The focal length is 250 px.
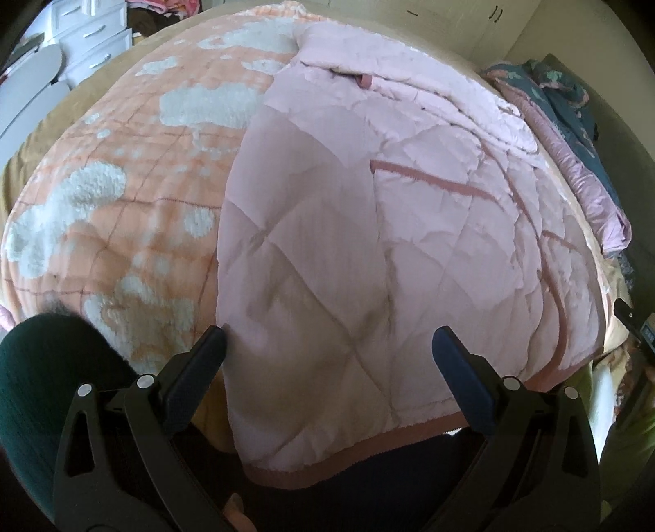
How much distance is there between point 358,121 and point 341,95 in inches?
2.09

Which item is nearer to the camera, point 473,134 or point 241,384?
point 241,384

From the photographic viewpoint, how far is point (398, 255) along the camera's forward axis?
13.9 centimetres

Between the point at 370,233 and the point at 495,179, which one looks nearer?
the point at 370,233

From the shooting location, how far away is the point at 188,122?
18.2cm

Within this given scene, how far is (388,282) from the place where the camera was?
131 millimetres

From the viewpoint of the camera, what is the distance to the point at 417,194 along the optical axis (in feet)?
0.537

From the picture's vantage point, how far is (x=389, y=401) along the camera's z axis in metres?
0.112

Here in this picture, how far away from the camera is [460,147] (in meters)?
0.242

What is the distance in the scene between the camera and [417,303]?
132 mm

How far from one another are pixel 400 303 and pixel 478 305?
59mm

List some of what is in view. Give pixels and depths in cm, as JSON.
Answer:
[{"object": "blanket", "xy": [135, 212], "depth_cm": 12.8}]

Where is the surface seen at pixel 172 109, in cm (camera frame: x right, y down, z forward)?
(-15.7, -15.3, 18.6)

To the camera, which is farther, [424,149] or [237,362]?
[424,149]

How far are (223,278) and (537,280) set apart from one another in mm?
256

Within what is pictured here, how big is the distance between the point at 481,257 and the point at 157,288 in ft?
0.681

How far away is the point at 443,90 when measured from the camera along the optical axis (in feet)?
0.818

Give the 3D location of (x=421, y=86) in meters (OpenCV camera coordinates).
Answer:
(0.121, -0.223, 0.250)
